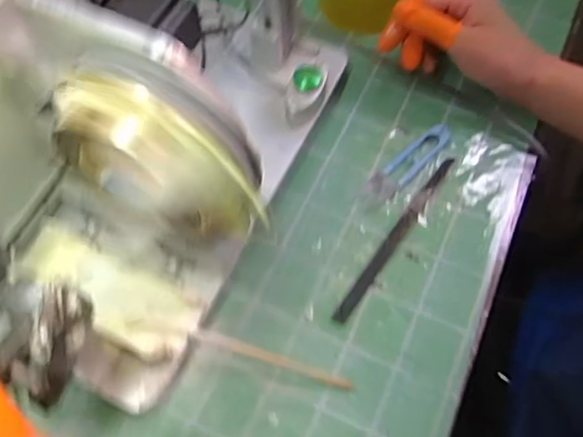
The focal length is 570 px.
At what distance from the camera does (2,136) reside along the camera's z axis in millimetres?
403

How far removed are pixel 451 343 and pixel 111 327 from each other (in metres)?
0.244

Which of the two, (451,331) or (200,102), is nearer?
(200,102)

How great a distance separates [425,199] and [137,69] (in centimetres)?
27.1

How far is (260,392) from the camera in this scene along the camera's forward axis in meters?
0.406

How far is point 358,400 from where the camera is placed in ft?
1.333

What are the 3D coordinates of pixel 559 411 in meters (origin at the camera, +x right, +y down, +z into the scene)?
(0.209, 0.151, 0.449)

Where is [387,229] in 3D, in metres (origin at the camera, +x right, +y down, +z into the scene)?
(0.078, 0.009, 0.465)

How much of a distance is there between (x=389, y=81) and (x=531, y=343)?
10.41 inches

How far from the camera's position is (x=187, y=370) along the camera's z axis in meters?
0.407

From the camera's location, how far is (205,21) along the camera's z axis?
0.527m

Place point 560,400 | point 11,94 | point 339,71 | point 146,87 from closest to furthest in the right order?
point 146,87
point 11,94
point 560,400
point 339,71

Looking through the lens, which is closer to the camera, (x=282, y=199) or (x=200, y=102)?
(x=200, y=102)

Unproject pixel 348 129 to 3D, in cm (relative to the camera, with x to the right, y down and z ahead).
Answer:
(5.0, -8.0, 51.2)

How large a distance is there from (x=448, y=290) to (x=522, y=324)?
116 millimetres

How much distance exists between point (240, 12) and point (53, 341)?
355 mm

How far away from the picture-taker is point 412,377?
0.413 metres

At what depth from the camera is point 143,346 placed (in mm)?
396

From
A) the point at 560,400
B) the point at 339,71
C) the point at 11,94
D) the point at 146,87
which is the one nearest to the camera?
the point at 146,87

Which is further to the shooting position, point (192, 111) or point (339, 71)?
point (339, 71)

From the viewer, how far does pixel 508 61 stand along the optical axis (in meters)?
0.477

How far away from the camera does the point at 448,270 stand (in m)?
0.453

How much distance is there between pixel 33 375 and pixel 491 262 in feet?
1.098
